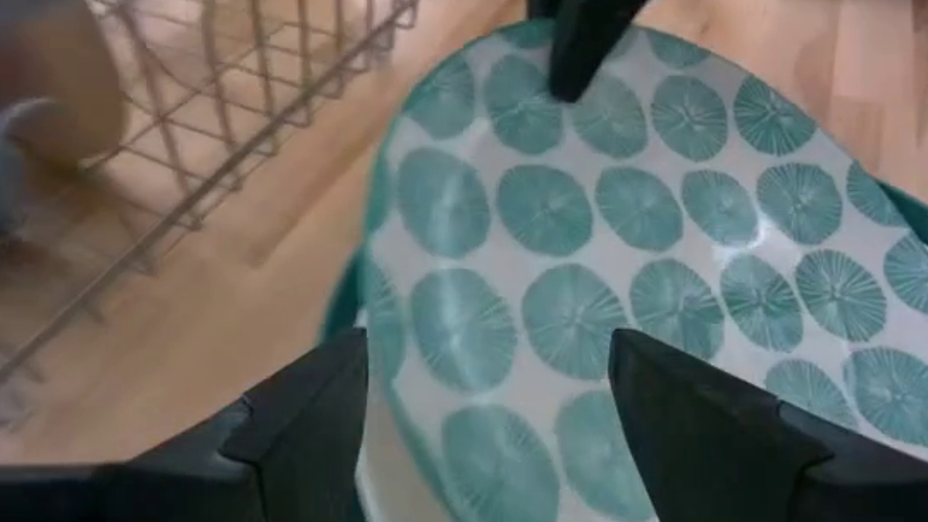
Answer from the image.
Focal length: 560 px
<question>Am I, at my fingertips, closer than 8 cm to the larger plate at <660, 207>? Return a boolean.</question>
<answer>false</answer>
